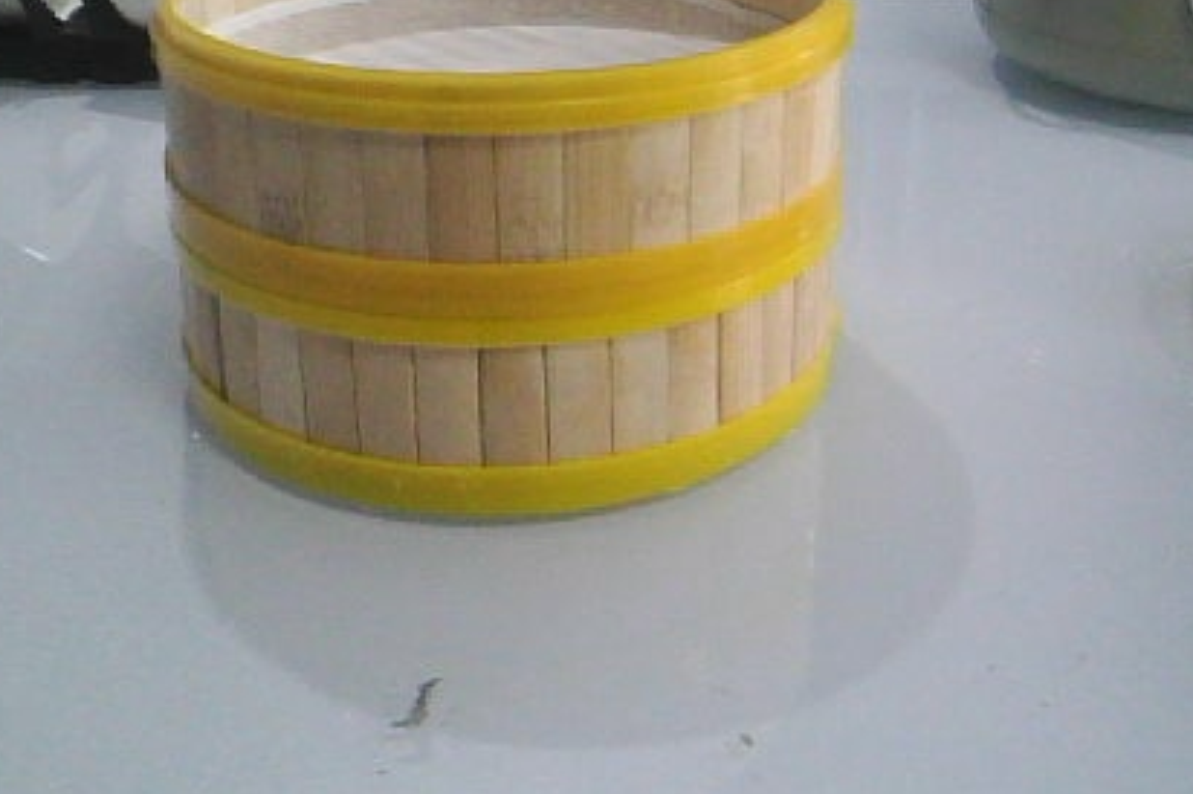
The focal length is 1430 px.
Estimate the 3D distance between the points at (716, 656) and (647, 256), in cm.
10.5
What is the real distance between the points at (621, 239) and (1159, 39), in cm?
39.7
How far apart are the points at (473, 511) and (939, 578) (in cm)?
12.9
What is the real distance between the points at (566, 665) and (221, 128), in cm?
17.0
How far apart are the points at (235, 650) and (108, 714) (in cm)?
3.4
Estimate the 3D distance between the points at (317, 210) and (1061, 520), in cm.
22.6
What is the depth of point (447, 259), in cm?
37.4
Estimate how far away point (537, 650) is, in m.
0.36
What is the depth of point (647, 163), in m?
0.37
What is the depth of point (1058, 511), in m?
0.41
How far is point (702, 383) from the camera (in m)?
0.41
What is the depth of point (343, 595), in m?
0.38
